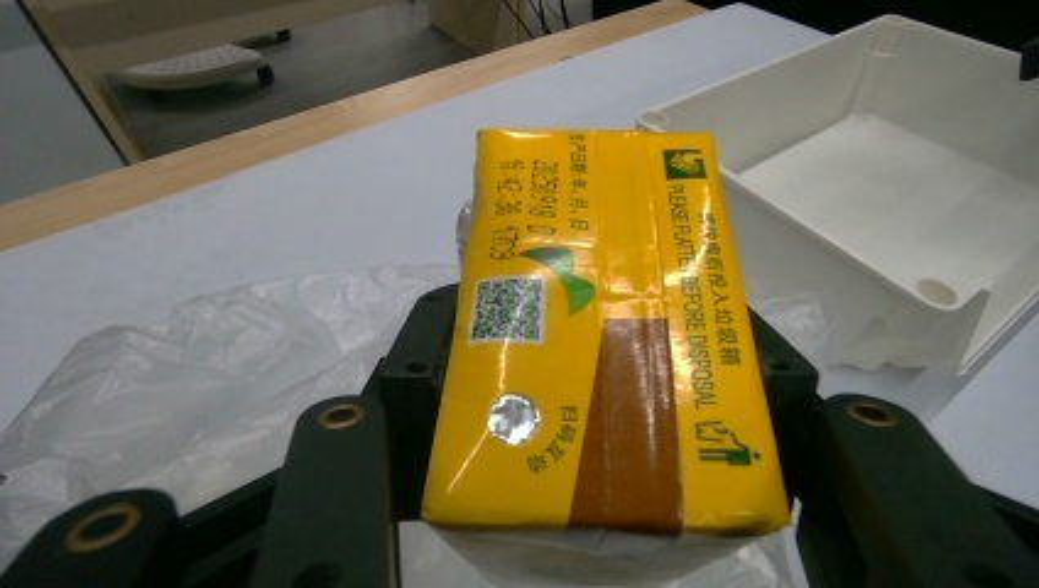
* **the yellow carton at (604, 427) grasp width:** 4.3cm
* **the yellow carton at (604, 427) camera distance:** 7.0cm
